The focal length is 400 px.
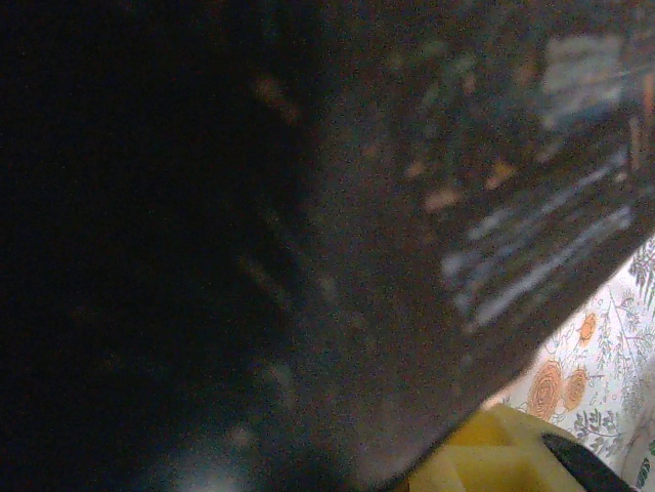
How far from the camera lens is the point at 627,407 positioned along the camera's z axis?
0.31m

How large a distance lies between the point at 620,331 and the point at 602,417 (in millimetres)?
63

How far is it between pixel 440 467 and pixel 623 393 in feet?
1.07

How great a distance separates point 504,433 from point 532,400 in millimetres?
180

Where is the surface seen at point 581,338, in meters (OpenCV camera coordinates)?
(0.155, 0.057, 0.243)

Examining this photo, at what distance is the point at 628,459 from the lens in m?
0.32

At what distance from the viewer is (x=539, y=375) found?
0.22 metres

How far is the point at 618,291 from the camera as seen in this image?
10.59 inches

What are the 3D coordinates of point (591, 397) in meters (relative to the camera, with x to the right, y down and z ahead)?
(0.174, 0.101, 0.265)

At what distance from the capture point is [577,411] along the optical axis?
25.3 centimetres

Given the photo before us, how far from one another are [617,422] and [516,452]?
326 mm

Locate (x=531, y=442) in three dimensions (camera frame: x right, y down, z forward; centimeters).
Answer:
(3.1, 3.0, 6.1)

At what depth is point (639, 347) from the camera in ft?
1.01

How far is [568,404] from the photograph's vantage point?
244 millimetres

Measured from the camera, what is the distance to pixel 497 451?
0.194ft

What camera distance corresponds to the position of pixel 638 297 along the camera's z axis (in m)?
0.29
